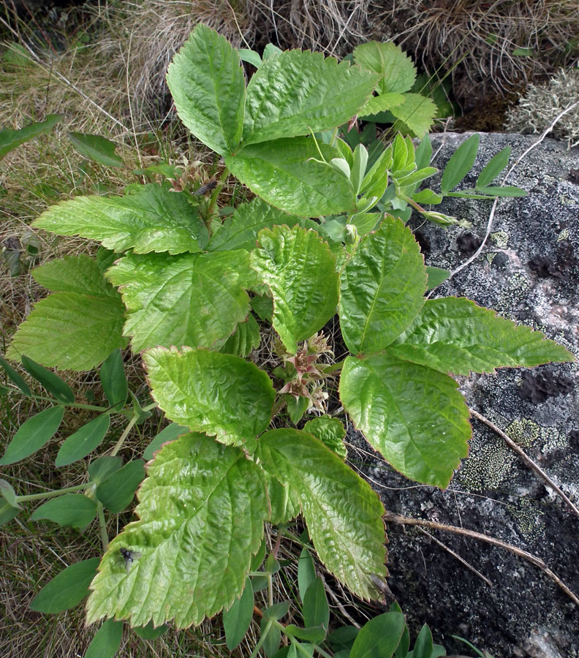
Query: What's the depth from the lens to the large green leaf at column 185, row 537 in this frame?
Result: Approximately 10.2 in
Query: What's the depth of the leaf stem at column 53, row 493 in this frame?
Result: Approximately 11.5 in
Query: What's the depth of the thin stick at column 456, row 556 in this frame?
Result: Approximately 12.5 in
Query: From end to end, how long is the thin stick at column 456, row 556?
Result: Approximately 1.7 in
